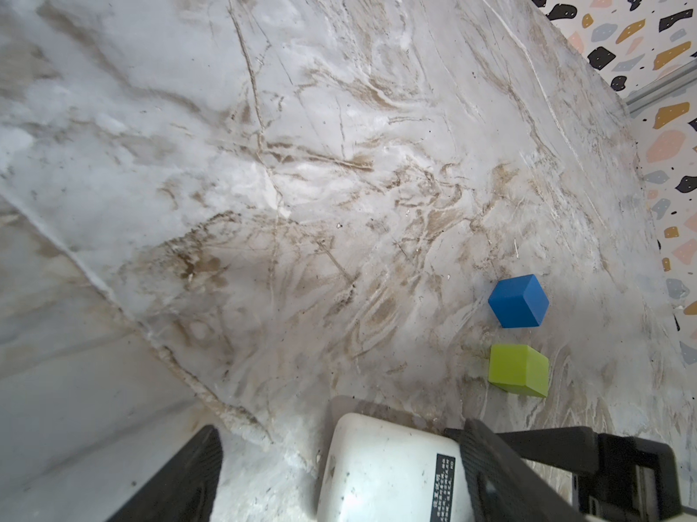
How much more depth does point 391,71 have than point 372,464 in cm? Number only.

10.7

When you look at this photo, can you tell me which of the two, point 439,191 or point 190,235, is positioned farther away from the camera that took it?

point 439,191

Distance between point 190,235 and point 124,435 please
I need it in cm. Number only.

8.5

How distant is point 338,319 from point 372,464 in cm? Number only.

7.3

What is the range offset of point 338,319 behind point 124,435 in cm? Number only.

6.3

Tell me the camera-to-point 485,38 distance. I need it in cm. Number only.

36.2

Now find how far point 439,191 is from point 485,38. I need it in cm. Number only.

23.3

